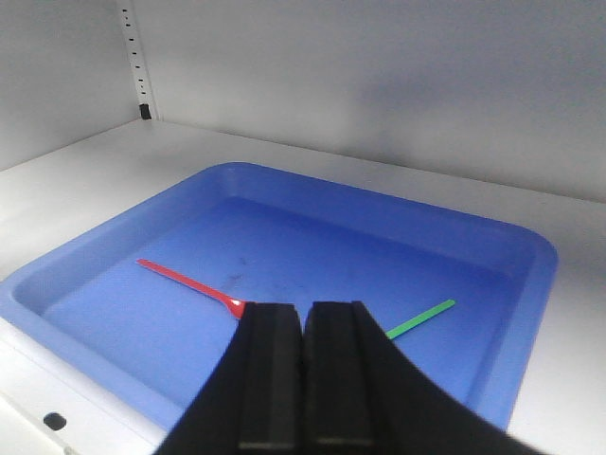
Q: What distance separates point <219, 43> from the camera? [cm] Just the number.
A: 60.9
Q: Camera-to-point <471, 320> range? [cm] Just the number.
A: 30.9
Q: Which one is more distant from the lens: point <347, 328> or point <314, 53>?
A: point <314, 53>
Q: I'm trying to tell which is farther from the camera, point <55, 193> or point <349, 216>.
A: point <55, 193>
